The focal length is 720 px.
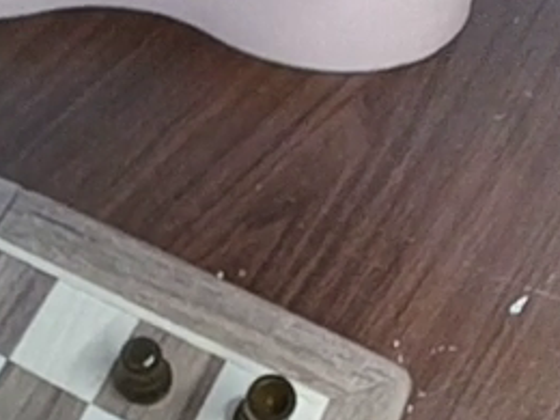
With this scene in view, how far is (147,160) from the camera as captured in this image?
27.7cm

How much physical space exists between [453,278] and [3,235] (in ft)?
0.530

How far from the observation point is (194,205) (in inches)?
10.59

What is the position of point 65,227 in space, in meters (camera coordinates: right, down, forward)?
(-0.070, 0.005, 0.230)

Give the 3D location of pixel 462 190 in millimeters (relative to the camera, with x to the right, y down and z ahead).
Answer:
(73, -9, 287)

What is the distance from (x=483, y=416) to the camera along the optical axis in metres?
0.240

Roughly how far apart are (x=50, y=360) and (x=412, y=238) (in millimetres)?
140

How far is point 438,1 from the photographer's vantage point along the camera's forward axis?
12.04 inches

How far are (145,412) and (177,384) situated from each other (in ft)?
0.042

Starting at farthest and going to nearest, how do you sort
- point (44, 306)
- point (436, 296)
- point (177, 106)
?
point (177, 106) → point (436, 296) → point (44, 306)

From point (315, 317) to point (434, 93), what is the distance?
120 mm

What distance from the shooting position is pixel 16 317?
0.212 m

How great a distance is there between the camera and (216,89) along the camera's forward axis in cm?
29.9

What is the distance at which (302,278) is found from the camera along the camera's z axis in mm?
259

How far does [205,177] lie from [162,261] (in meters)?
0.057

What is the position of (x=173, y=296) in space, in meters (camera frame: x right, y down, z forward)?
(-0.033, 0.027, 0.222)

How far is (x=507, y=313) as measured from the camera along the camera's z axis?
26.2 cm

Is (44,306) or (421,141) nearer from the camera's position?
(44,306)

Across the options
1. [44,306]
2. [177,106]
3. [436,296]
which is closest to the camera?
[44,306]

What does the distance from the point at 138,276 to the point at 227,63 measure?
0.119 m

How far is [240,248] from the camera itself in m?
0.262
